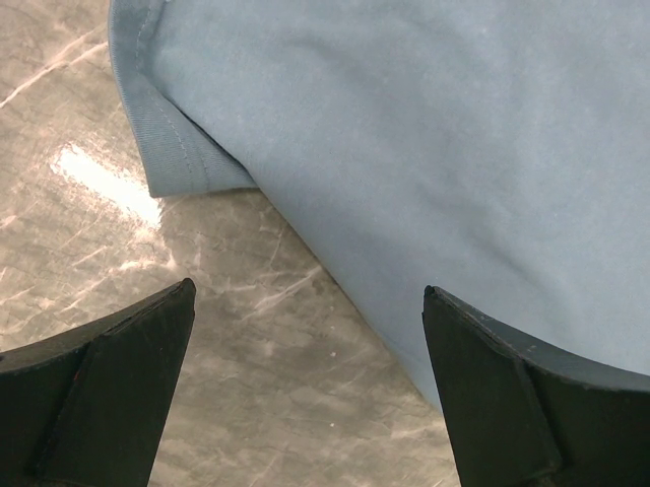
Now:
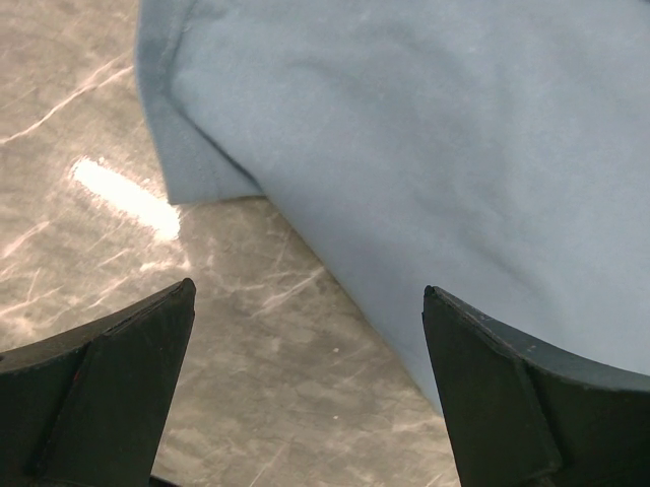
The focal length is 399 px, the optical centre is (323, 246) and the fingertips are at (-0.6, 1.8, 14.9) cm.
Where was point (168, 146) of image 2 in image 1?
[149, 132]
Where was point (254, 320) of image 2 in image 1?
[245, 323]
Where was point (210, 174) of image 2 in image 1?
[197, 163]
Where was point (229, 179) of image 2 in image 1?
[218, 169]
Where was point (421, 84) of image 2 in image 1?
[429, 68]
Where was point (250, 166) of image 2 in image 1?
[241, 155]
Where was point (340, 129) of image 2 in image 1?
[341, 115]
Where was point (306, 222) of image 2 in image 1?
[303, 218]
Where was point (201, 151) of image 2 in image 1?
[187, 138]
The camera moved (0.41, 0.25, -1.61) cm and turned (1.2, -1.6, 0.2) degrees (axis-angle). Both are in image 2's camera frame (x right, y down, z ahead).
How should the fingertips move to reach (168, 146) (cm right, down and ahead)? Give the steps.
Match in image 1: (149, 132)
Lens distortion: small
Without the rotation = (149, 132) rotated by (-1.2, 1.6, -0.2) degrees = (163, 143)
Parallax in x = 163 - 168 = -5 px, too small to triangulate
Depth by eye ≈ 17.9 cm
Right of the camera = (x - centre x) · depth / focal length = (168 - 323) · 17.9 / 399 = -7.0 cm
Down from the camera = (y - centre y) · depth / focal length = (146 - 246) · 17.9 / 399 = -4.5 cm
Offset = (right, down, depth) - fingertips = (-7.0, -4.5, 17.9) - (-0.6, 1.8, 14.9) = (-6.4, -6.3, 3.0) cm
Would closing now pinch that exact spot? no
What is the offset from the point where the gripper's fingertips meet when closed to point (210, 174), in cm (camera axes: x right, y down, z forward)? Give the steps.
Match in image 1: (197, 163)
Lens distortion: small
Without the rotation = (197, 163) rotated by (-1.2, 1.6, -0.2) degrees = (209, 173)
Parallax in x = 209 - 210 = -1 px, too small to triangulate
Depth by eye ≈ 18.3 cm
Right of the camera = (x - centre x) · depth / focal length = (210 - 323) · 18.3 / 399 = -5.2 cm
Down from the camera = (y - centre y) · depth / focal length = (174 - 246) · 18.3 / 399 = -3.3 cm
Offset = (right, down, depth) - fingertips = (-5.2, -3.3, 18.3) - (-0.6, 1.8, 14.9) = (-4.6, -5.1, 3.4) cm
Would closing now pinch that exact spot? no
